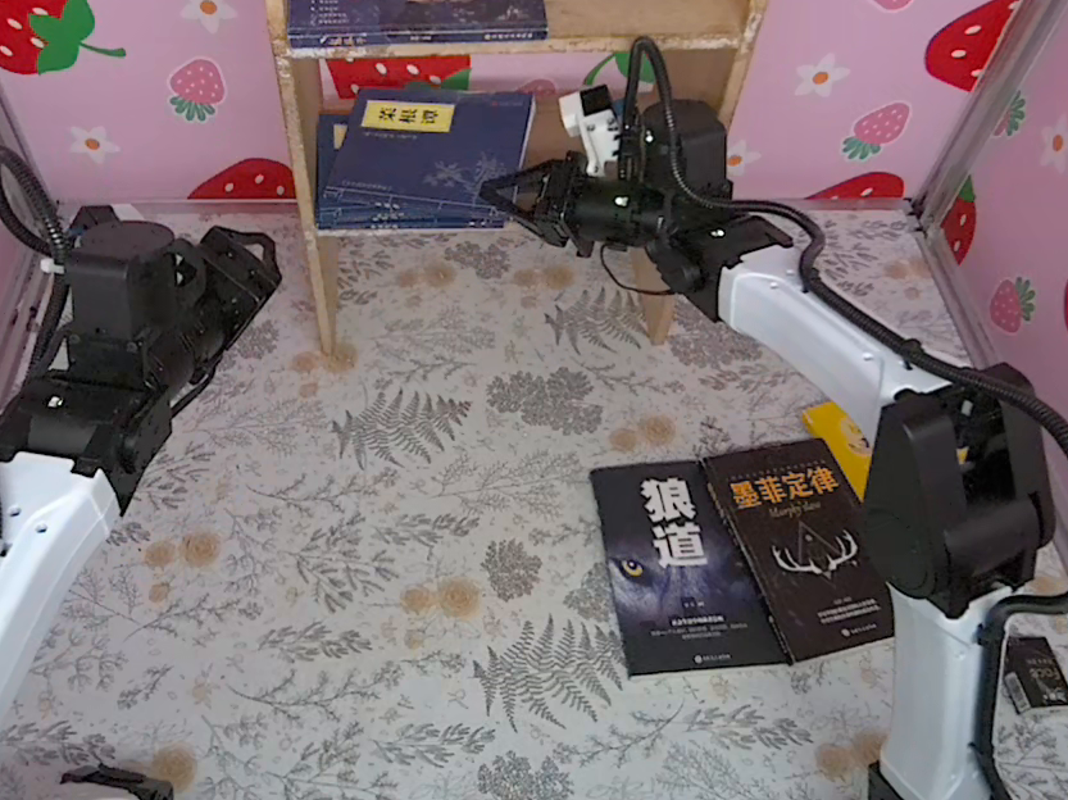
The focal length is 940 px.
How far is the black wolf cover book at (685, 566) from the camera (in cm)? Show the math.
Real size: about 20.5 cm
Edges: (664, 462), (706, 670)
Size in the image = sqrt((706 - 664)^2 + (670 - 462)^2) = 212 px
Distance from the camera = focal length * real size / size in the image = 940 * 20.5 / 212 = 90.9 cm
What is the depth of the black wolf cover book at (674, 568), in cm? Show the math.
Real size: about 13.4 cm
Edges: (608, 582), (740, 555)
Size in the image = sqrt((740 - 608)^2 + (582 - 555)^2) = 135 px
Distance from the camera = focal length * real size / size in the image = 940 * 13.4 / 135 = 93.3 cm
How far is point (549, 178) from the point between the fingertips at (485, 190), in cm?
7.2
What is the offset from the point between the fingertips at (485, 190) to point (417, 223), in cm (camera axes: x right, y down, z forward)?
-6.5, 2.8, 3.9
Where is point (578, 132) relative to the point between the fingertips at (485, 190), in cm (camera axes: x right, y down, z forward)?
8.3, -4.9, -3.3
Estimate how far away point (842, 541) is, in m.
0.926
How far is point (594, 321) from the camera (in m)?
1.125
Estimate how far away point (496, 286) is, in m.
1.166
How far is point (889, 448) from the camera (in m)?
0.549
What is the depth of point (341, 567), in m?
0.930
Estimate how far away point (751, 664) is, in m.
0.865
